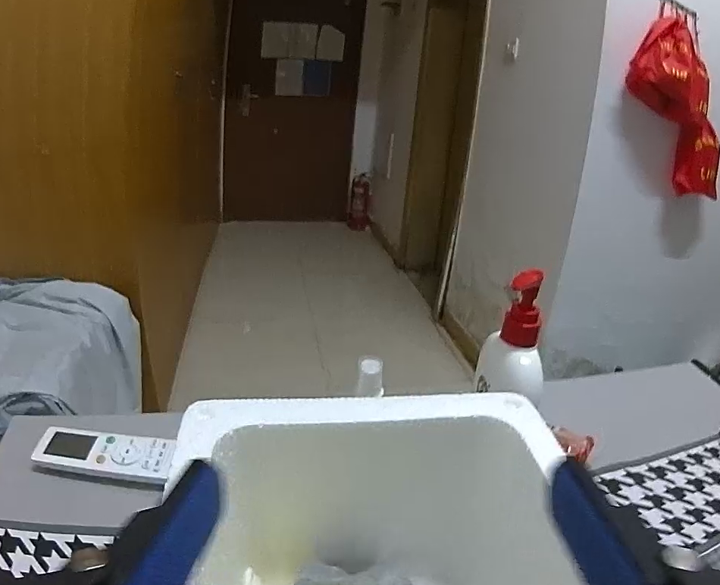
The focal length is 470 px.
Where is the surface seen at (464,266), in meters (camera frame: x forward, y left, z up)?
(2.095, -0.474, 0.123)

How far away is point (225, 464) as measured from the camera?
0.19 meters

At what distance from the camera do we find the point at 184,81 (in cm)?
178.0

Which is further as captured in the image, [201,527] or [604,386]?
[604,386]

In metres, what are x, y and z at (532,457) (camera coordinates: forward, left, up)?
(0.191, -0.078, -0.073)

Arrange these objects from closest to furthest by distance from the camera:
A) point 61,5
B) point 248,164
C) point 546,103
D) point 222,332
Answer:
1. point 61,5
2. point 546,103
3. point 222,332
4. point 248,164

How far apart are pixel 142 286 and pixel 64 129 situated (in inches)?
20.92

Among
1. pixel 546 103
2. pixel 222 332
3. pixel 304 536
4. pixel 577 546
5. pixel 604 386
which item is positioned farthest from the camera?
pixel 222 332

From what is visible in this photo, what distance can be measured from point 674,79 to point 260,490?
57.02 inches

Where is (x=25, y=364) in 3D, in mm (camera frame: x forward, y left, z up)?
(851, 762, -142)

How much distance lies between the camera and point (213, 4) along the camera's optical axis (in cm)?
229.8

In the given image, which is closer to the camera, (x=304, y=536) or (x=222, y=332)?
(x=304, y=536)

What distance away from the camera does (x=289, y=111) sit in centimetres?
349.6

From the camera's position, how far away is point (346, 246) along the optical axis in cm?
336.6

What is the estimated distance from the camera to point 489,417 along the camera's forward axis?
216 millimetres

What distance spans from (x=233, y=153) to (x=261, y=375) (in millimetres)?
2330

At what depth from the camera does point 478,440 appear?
0.22 m

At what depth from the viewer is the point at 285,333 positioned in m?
2.16

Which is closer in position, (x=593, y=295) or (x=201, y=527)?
(x=201, y=527)

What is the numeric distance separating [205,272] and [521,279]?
2.67 metres

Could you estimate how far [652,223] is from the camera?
1359 millimetres

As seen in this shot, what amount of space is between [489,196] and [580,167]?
1.949 ft

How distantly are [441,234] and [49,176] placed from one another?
7.116 feet
